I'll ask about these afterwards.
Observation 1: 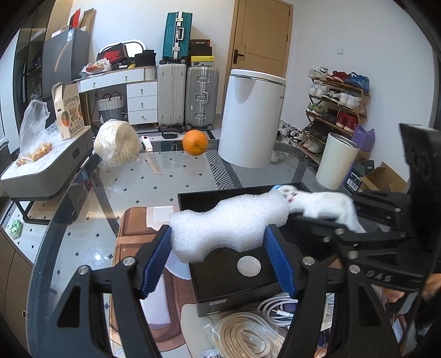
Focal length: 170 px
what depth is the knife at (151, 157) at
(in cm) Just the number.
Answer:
39.4
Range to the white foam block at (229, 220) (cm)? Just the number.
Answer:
11.6
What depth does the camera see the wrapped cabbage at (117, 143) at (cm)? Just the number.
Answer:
31.1
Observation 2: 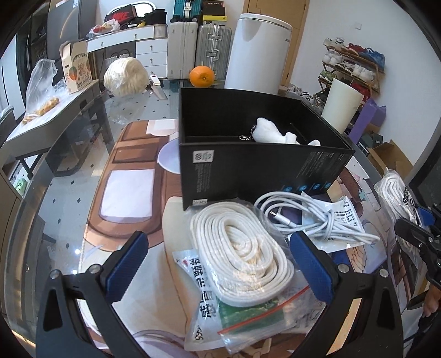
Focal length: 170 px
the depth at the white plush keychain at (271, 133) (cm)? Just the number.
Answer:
20.9
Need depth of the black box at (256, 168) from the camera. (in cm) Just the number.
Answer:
12.7
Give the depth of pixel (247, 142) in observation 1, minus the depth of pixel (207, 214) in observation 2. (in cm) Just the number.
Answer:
24.6
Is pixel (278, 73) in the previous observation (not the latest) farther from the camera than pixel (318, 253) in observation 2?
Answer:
Yes
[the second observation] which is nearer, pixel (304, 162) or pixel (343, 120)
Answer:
pixel (304, 162)
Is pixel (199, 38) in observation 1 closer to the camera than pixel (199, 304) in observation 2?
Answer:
No
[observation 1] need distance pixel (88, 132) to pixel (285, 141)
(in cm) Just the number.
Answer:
163.2
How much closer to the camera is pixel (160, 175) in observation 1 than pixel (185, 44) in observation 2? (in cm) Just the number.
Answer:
93.9
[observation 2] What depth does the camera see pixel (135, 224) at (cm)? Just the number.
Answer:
13.5
